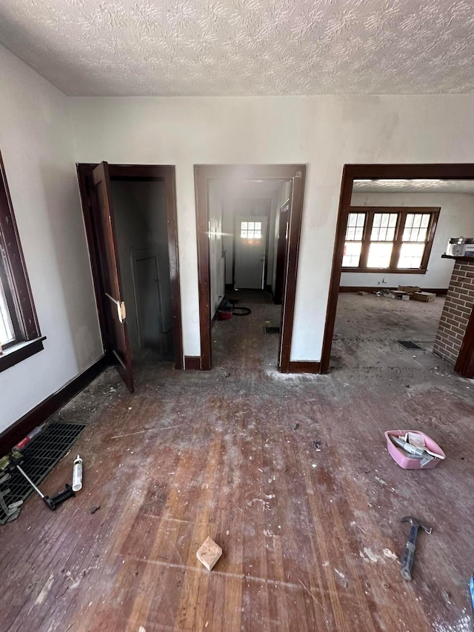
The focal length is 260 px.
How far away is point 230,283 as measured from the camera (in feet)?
24.8

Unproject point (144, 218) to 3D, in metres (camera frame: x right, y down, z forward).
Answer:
(-1.21, -1.26, 3.33)

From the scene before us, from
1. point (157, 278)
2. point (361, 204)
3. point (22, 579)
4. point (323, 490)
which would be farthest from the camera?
point (361, 204)

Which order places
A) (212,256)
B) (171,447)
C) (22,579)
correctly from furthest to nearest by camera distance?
(212,256), (171,447), (22,579)

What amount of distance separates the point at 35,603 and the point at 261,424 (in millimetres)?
1478

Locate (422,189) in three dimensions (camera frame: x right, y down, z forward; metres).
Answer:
(4.37, -2.98, 6.05)

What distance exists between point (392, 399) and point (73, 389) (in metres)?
2.97

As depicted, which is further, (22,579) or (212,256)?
(212,256)

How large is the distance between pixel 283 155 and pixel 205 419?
239cm

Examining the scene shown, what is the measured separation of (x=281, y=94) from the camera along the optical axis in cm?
214

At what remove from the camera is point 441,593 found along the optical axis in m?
1.10

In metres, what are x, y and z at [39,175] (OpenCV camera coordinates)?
(-1.51, -1.08, 1.97)

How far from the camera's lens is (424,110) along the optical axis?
7.02ft

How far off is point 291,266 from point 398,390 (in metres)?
1.64

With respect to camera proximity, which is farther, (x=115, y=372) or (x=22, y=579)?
(x=115, y=372)

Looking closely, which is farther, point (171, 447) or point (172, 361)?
point (172, 361)

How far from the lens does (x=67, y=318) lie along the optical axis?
2.30 metres

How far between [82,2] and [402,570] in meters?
3.12

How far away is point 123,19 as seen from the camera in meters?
1.39

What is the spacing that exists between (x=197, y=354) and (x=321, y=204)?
1972 millimetres

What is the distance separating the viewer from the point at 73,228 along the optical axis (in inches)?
92.8

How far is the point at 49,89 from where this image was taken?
6.67 feet

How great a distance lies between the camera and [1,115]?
1.67 metres
